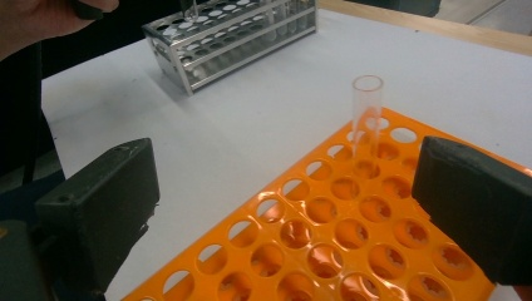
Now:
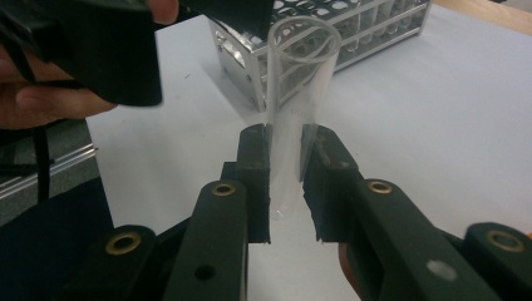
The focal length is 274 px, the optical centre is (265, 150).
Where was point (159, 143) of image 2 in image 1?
[108, 127]
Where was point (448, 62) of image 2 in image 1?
[336, 47]
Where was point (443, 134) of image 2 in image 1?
[324, 93]
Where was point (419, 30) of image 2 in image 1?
[315, 28]
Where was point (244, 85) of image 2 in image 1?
[175, 78]
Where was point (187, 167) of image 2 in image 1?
[129, 139]
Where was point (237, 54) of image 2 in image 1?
[165, 52]
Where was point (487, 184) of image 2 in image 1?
[350, 118]
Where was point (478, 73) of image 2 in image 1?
[356, 52]
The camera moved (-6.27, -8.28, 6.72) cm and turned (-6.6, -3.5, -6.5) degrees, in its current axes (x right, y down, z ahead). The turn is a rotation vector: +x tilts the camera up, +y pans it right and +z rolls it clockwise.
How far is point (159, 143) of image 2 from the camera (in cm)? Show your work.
In image 1: (108, 127)
Lens distortion: small
Corrected for the turn = (108, 127) rotated by (6.6, 3.5, 6.5) degrees = (132, 79)
Shift in y = 79 - 143 = -64 px
Pixels from centre = 79 - 150 = -71 px
Depth = (focal length × move down - pixels from centre × move ahead) / shift = (274 × (-8.28) - (-71) × 6.72) / (-64) = (-2268.72 - (-477.12)) / (-64) = -1791.6 / (-64) = 28.0 cm
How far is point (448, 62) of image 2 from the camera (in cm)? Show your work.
In image 1: (336, 47)
Lens distortion: small
Corrected for the turn = (336, 47) rotated by (6.6, 3.5, 6.5) degrees = (372, 17)
Shift in x = 372 - 448 = -76 px
Pixels from centre = 372 - 265 = 107 px
Depth = (focal length × move right - pixels from centre × move ahead) / shift = (274 × (-6.27) - 107 × 6.72) / (-76) = (-1717.98 - 719.04) / (-76) = -2437.02 / (-76) = 32.1 cm
